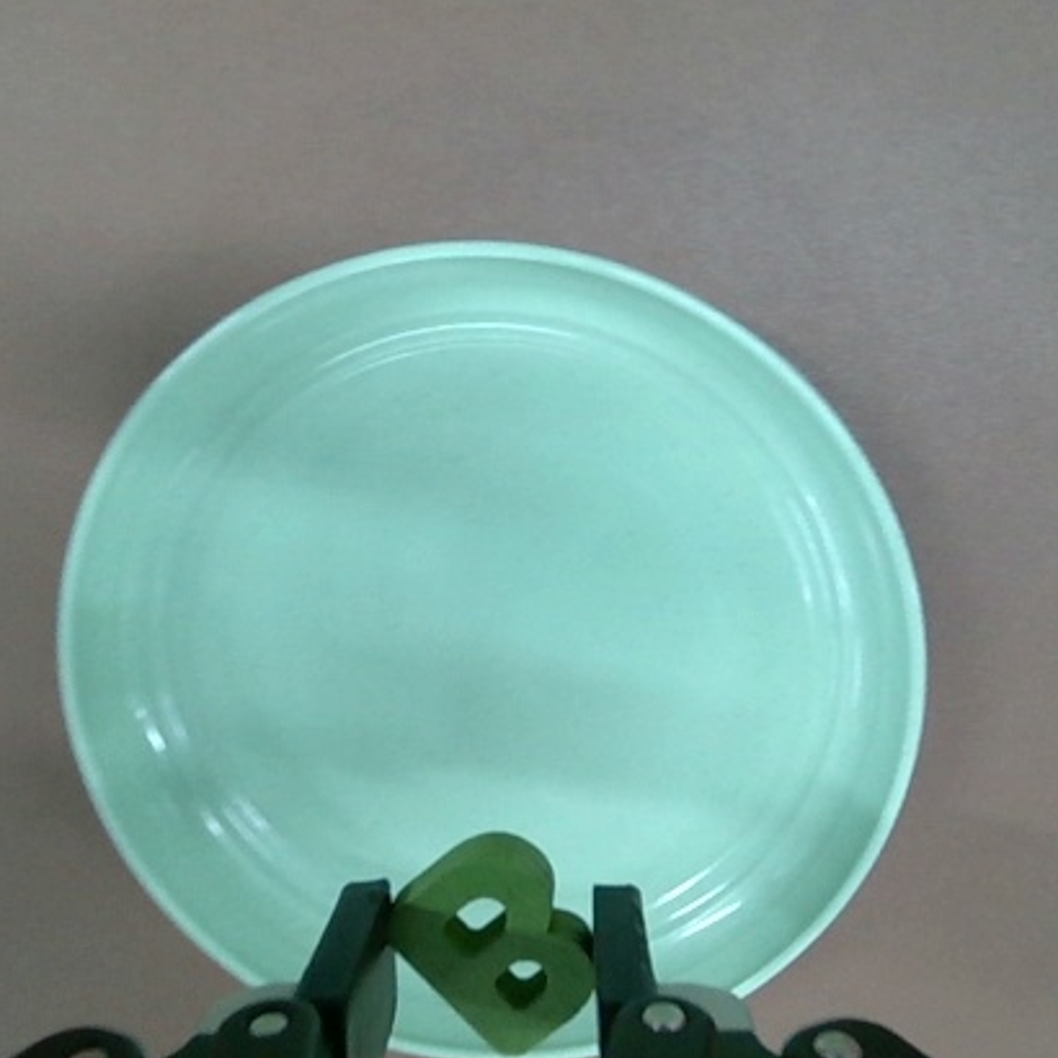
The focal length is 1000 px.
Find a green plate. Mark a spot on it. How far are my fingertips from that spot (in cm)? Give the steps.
Where the fingertips would meet: at (489, 938), depth ≈ 16.4 cm
Green plate: at (478, 538), depth ≈ 24.0 cm
Forward = object depth − fingertip depth = 24.0 − 16.4 = 7.6 cm
Right of the fingertips ≈ -0.8 cm
Down from the fingertips ≈ -6.8 cm
Distance = √(forward² + right² + down²) = √(7.6² + (-0.8)² + (-6.8)²) = 10.2 cm
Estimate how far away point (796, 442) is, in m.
0.22
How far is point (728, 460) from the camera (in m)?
0.23
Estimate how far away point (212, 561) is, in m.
0.24
